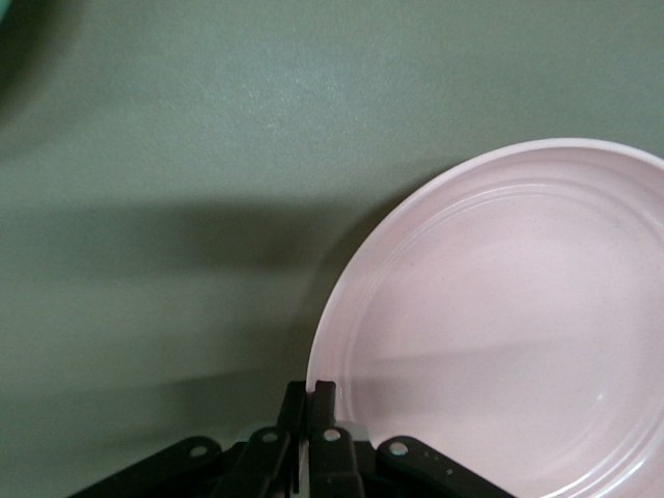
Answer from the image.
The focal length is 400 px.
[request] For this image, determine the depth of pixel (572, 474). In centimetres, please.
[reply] Around 18.8cm.
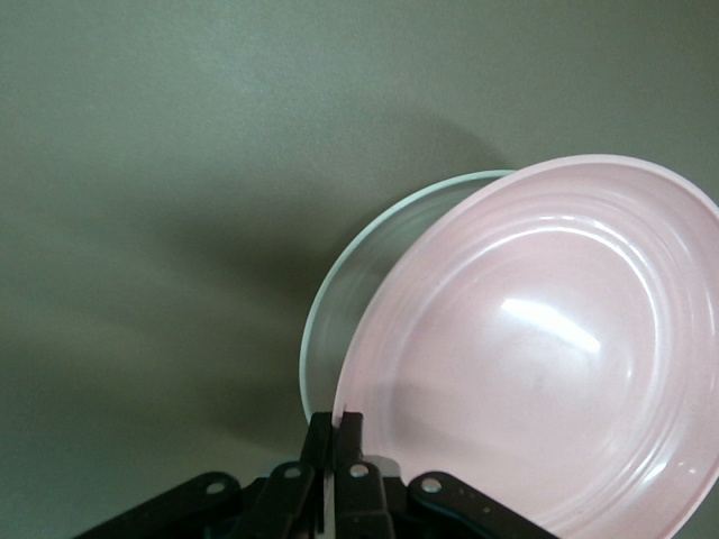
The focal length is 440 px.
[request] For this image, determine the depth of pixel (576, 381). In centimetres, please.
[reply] Around 20.1cm.
